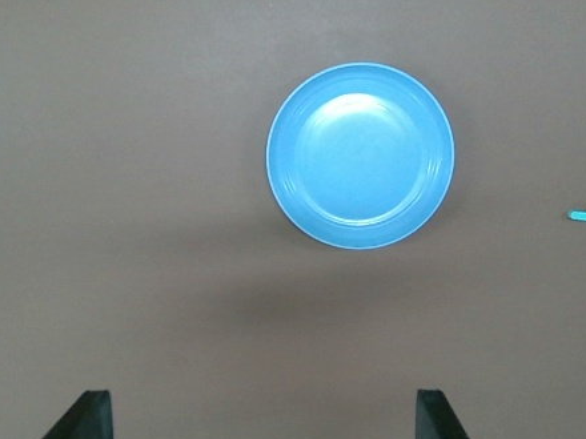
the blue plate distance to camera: 0.556m
